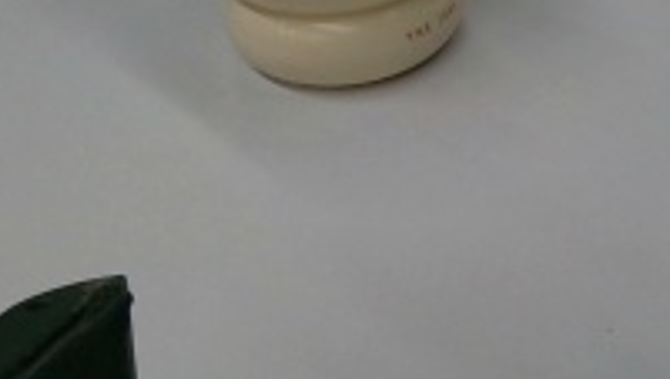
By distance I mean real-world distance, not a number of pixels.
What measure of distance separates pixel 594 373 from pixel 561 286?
0.03m

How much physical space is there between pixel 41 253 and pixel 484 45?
0.19 m

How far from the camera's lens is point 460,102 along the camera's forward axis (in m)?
0.28

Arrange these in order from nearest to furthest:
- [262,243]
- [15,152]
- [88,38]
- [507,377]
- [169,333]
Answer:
[507,377], [169,333], [262,243], [15,152], [88,38]

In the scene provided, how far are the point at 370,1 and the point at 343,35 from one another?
17 millimetres

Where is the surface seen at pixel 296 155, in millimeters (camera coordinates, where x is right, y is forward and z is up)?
(-13, 275, 12)

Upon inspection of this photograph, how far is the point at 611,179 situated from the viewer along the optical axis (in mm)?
240

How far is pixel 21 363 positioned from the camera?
2.74 inches

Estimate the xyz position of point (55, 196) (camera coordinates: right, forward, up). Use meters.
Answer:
(-0.101, 0.281, -0.003)

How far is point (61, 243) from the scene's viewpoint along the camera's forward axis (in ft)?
0.85

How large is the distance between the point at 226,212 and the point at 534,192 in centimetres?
10.6

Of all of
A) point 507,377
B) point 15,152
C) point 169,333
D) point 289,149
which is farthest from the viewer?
point 15,152

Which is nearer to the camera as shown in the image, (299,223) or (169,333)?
(169,333)

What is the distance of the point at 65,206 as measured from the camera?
27.5 centimetres

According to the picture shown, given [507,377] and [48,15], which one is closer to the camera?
[507,377]

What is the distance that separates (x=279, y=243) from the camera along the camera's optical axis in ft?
0.80

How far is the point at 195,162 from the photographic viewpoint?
282mm

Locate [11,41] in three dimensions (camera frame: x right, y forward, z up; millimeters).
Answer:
(-153, 374, 70)

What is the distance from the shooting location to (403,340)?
20.5 centimetres

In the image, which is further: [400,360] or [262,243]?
[262,243]

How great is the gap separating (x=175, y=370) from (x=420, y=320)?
0.07 m

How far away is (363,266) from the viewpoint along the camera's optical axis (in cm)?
22.9
